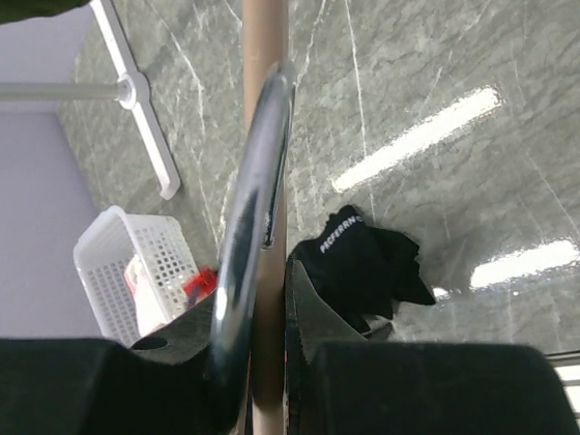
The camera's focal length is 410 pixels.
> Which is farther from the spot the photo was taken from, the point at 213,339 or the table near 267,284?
the table near 267,284
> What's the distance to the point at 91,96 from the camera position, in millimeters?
around 604 mm
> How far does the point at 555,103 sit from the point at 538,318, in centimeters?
around 18.1 cm
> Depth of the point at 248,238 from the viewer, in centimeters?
around 8.1 cm
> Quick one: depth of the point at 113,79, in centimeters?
around 71.8 cm
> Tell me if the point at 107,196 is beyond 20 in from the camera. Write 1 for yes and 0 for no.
1
